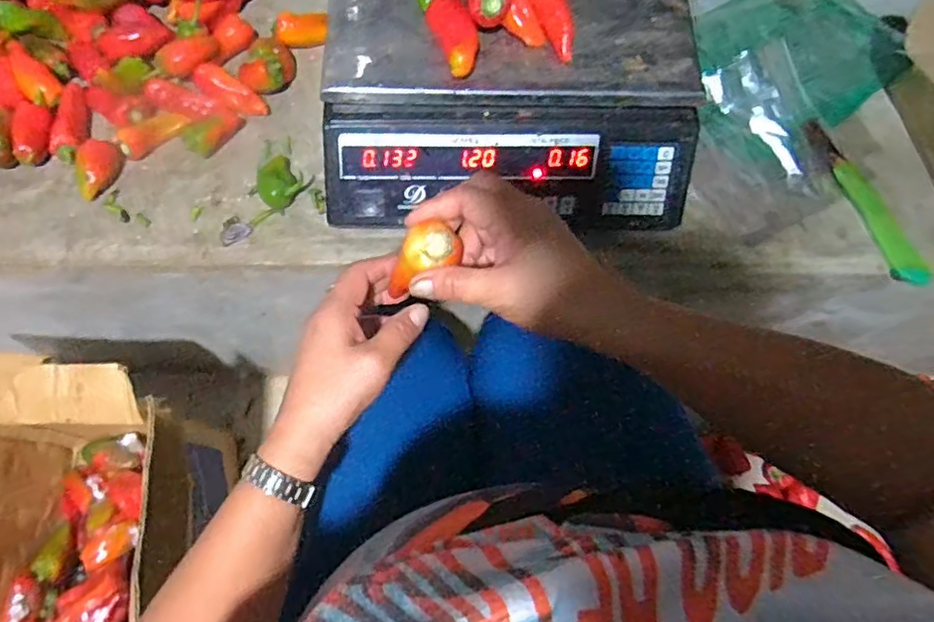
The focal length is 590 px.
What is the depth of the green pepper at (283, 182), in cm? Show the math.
Edge pixels: (265, 160), (291, 204)
Actual size ≈ 5.2 cm
Size in pixels = √((291 - 265)² + (204 - 160)²) = 51 px
Depth = focal length × actual size / size in pixels = 590 × 5.2 / 51 = 60.2 cm
